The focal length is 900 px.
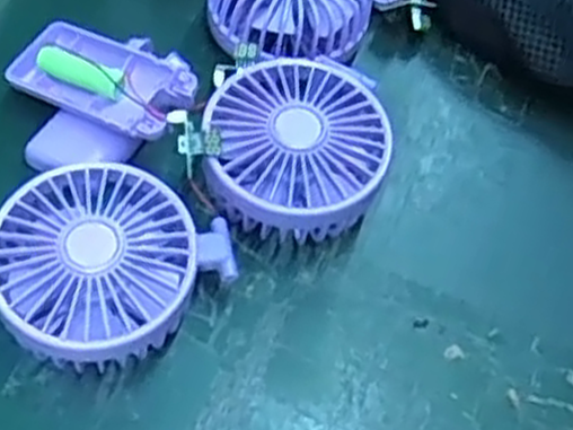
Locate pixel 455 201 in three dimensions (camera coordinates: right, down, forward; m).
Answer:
(0.085, -0.007, 0.463)

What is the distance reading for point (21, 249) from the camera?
0.373m

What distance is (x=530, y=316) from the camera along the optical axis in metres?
0.431

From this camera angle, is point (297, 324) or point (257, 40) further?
point (257, 40)

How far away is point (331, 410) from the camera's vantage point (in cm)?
39.6

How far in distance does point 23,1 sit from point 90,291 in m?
0.200

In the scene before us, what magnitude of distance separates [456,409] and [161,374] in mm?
128

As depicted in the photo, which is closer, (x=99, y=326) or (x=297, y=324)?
(x=99, y=326)

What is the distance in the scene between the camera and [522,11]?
1.533ft

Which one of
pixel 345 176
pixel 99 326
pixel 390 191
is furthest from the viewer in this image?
pixel 390 191

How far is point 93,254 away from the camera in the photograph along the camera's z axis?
368 millimetres

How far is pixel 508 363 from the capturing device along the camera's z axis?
1.369 feet

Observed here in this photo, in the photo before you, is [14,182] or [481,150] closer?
[14,182]

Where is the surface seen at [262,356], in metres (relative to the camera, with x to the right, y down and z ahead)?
(-0.011, 0.062, 0.405)

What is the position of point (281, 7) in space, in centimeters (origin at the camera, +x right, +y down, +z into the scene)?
(-0.3, -10.7, 45.8)

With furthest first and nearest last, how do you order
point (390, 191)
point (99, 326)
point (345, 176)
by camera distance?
1. point (390, 191)
2. point (345, 176)
3. point (99, 326)

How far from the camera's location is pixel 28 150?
0.433 meters

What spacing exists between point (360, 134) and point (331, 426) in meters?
0.130

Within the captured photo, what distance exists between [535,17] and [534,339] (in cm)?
16.4

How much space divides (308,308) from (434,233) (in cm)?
7.8

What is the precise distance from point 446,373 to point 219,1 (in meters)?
0.220

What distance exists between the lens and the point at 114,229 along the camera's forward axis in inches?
14.79

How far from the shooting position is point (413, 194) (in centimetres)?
45.9
